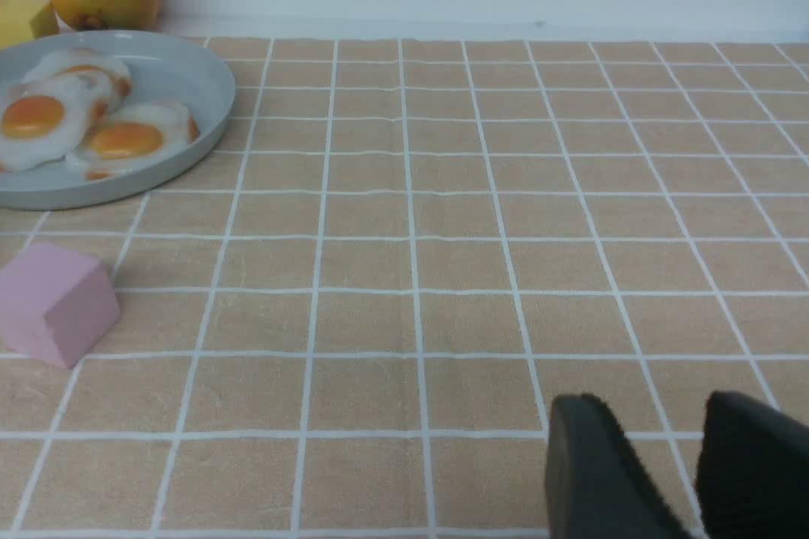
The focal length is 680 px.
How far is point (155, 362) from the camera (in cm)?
28.7
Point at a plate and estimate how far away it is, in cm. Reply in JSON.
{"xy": [177, 72], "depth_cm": 46.2}
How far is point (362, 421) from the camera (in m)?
0.266
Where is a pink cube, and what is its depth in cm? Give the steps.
Pixel: (48, 298)
Endpoints: (8, 346), (96, 258)
Apparent span = √((96 - 8)² + (346 - 258)²) = 124 px
Physical span ≈ 5.2 cm
Depth = focal length · physical span / apparent span = 680 · 5.2 / 124 = 28.5 cm
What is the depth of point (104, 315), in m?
0.293
